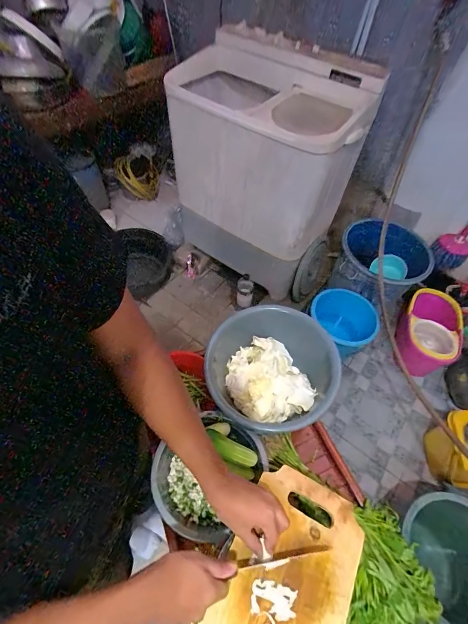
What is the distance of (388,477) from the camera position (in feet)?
4.242

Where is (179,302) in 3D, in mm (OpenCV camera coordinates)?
(-320, -56, 1827)

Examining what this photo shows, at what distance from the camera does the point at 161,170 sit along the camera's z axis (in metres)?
2.233

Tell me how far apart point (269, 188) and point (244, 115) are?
0.286 metres

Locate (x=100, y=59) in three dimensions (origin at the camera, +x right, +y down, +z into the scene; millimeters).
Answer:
(-708, -1339, 1659)

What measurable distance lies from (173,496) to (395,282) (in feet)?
4.144

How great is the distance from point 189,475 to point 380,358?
4.115ft

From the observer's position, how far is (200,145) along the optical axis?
131.0cm

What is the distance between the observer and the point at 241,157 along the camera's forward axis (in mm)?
1225

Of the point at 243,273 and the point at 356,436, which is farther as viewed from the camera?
the point at 243,273

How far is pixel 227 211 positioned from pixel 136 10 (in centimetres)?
125.1

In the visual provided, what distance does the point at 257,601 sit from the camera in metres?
0.437

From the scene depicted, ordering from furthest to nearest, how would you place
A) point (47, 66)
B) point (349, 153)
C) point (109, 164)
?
point (109, 164) > point (47, 66) > point (349, 153)

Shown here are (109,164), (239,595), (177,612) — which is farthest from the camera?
(109,164)

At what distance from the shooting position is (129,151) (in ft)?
7.263

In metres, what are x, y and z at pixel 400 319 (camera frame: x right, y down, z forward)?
(0.839, 0.040, 1.579)

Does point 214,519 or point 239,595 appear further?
point 214,519

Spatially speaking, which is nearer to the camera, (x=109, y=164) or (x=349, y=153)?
(x=349, y=153)

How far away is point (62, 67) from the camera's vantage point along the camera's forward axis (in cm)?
155.8

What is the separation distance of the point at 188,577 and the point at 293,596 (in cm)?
16.7

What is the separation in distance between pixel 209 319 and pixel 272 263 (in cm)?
49.3

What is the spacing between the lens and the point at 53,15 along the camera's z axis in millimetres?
1490

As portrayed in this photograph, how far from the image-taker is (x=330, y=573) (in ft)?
1.527
